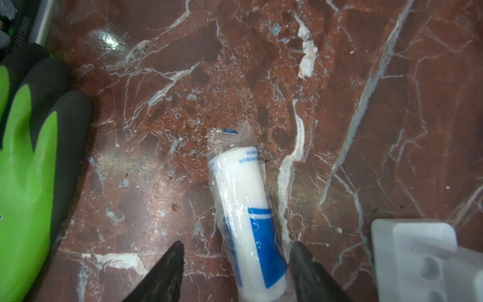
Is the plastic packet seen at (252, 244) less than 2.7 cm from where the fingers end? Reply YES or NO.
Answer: YES.
